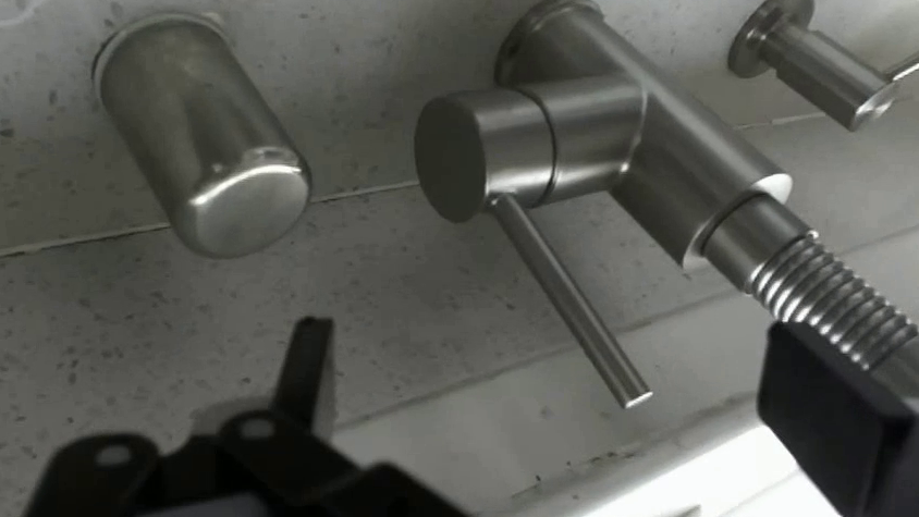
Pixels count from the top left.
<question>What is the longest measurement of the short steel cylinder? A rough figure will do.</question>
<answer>That's around 8 centimetres.</answer>
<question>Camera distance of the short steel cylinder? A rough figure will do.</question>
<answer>22 centimetres or so.</answer>
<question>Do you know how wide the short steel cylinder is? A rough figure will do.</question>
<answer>Approximately 4 centimetres.</answer>
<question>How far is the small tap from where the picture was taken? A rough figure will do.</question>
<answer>Its depth is about 40 centimetres.</answer>
